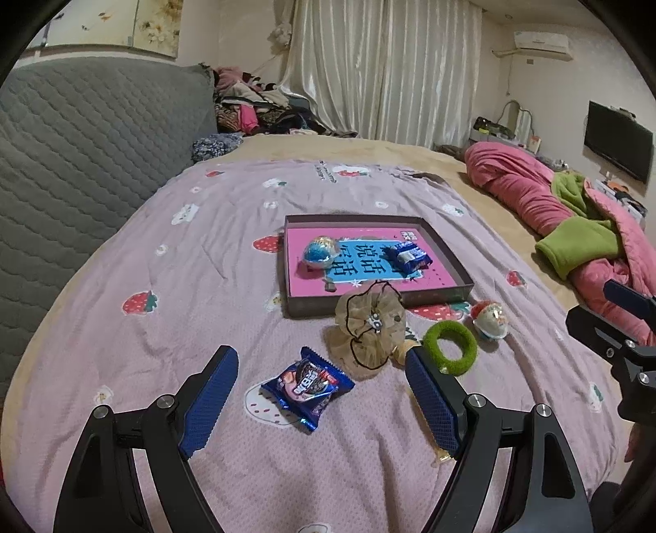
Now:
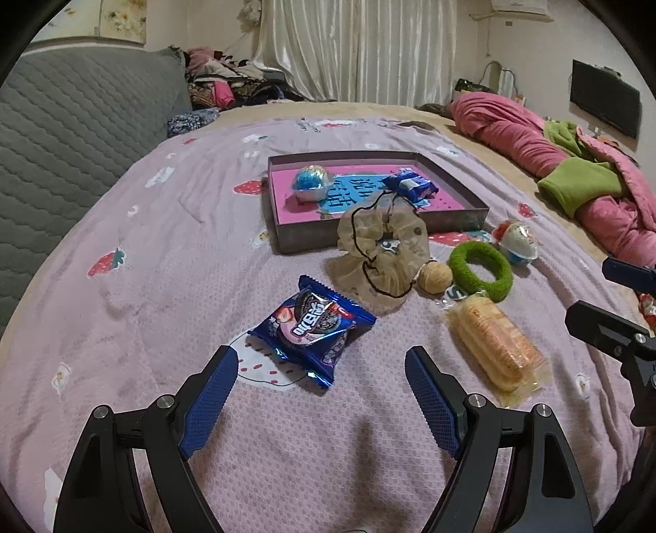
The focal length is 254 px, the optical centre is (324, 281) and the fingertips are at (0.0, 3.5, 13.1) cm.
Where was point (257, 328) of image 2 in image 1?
[268, 383]
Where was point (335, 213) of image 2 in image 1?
[338, 283]
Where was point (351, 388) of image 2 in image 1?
[329, 431]
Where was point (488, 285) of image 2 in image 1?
[450, 363]
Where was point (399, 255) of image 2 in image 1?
[379, 336]
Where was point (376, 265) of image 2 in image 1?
[362, 340]
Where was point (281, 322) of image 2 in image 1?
[285, 382]
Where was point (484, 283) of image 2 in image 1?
[447, 361]
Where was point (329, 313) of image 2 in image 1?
[320, 379]
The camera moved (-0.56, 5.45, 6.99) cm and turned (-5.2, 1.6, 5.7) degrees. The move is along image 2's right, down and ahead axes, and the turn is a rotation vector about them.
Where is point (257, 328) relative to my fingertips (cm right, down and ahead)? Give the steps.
In image 1: (268, 383)
Lens distortion: too large to triangulate
Depth by eye ~ 18.2 cm
Right of the camera ~ -4.9 cm
Down from the camera ~ 3.5 cm
Offset = (right, down, depth) - fingertips = (-4.9, 3.5, 18.2) - (0.0, 3.5, 13.1) = (-4.9, 0.0, 5.1) cm
If I closed now, would that point be between the fingertips? no
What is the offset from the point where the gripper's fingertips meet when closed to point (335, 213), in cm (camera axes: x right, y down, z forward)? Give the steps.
In image 1: (338, 283)
Lens distortion: small
Without the rotation = (338, 283) rotated by (5.2, -1.6, -5.7) degrees = (330, 259)
Shift in y = 259 - 213 = 46 px
Pixels from centre = 259 - 281 = -22 px
Depth = (focal length * move down - pixels from centre * move ahead) / shift = (254 * 5.45 - (-22) * 6.99) / 46 = (1384.3 - (-153.78)) / 46 = 1538.08 / 46 = 33.4 cm
Right of the camera ~ 1.6 cm
Down from the camera ~ -9.1 cm
Offset = (right, down, depth) - fingertips = (1.6, -9.1, 33.4) - (0.0, 3.5, 13.1) = (1.6, -12.6, 20.3) cm
If I closed now, would that point be between the fingertips? no
